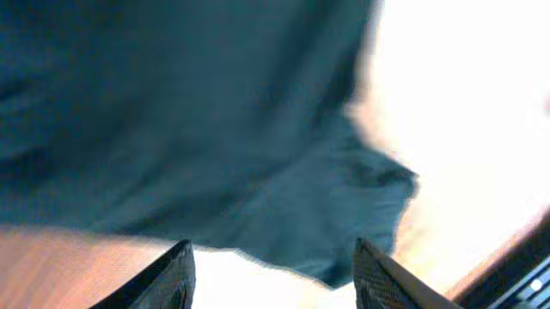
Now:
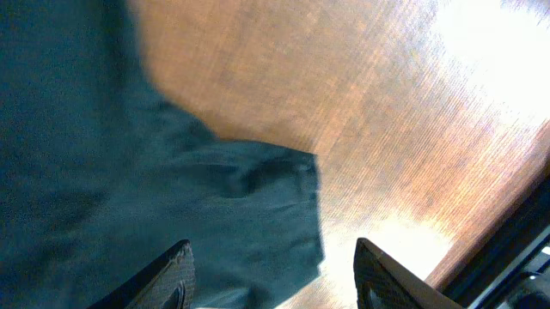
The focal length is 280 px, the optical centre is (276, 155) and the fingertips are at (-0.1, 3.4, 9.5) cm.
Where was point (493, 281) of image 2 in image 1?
[494, 302]
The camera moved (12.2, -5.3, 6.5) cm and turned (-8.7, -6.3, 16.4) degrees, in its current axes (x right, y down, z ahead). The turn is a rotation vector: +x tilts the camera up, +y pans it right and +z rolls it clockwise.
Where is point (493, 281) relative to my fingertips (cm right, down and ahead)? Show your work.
Match in image 1: (494, 302)
Lens distortion: small
With the camera's turn undone = (494, 302) rotated by (8.7, 6.3, -16.4) degrees = (564, 191)
Disparity in y = 191 − 281 = -90 px
Pixels from centre = 191 − 155 = 36 px
Depth = (focal length × move down − pixels from centre × move ahead) / disparity = (280 × (-5.3) − 36 × 6.5) / (-90) = (-1484 − 234) / (-90) = -1718 / (-90) = 19.1 cm
Right of the camera ≈ 15.1 cm
Down from the camera ≈ 8.7 cm
Offset = (right, down, depth) − fingertips = (15.1, 8.7, 19.1) − (-0.1, 3.4, 9.5) = (15.2, 5.3, 9.6) cm
Is that point where the fingertips would close? no
